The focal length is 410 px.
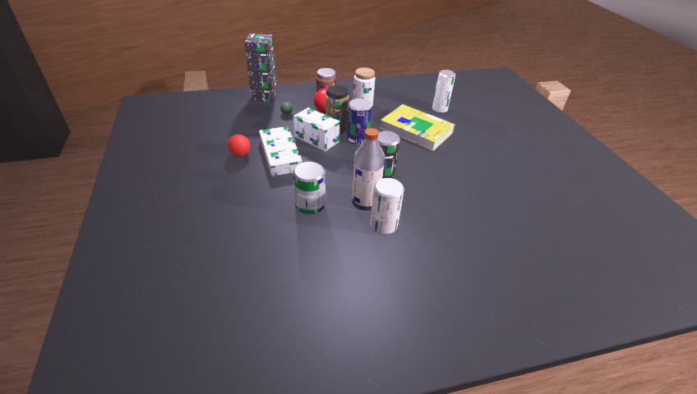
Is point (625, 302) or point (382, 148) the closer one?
point (625, 302)

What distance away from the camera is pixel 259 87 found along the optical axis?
1362mm

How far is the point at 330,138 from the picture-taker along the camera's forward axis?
1188 mm

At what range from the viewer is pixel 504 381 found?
1.659m

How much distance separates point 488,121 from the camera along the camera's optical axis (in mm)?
1358

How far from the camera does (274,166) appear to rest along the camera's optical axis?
3.545 feet

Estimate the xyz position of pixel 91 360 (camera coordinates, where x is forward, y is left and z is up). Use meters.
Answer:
(0.705, 0.442, -0.282)

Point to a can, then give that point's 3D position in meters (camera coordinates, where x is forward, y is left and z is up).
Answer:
(386, 205), at (0.891, -0.083, -0.019)

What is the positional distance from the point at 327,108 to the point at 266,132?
0.630 ft

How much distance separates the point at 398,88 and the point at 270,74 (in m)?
0.473

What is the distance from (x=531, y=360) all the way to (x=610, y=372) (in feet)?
4.287

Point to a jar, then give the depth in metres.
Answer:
(338, 105), 1.190 metres

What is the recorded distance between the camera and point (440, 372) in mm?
714

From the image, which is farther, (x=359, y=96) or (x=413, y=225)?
(x=359, y=96)

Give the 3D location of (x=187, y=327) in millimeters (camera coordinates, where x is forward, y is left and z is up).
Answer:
(758, 298, -243)

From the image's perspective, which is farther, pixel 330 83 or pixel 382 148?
pixel 330 83

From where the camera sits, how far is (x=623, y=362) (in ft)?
5.710

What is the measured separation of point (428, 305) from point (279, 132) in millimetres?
664

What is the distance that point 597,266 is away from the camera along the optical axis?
0.908 metres
